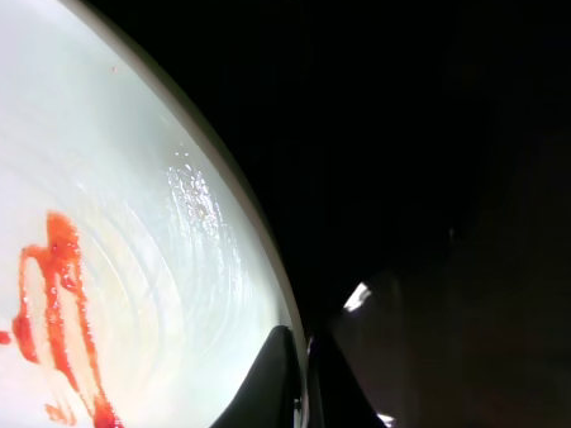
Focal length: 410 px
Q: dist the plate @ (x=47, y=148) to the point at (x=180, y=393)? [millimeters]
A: Just about 79mm.
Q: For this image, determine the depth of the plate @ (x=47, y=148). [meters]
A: About 0.095m.
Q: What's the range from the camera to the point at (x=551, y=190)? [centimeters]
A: I'd say 8.0cm.
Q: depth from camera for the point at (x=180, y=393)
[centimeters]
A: The camera is 12.5cm from the point at (x=180, y=393).
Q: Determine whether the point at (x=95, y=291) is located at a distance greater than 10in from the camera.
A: no
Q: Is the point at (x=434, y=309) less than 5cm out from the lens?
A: no
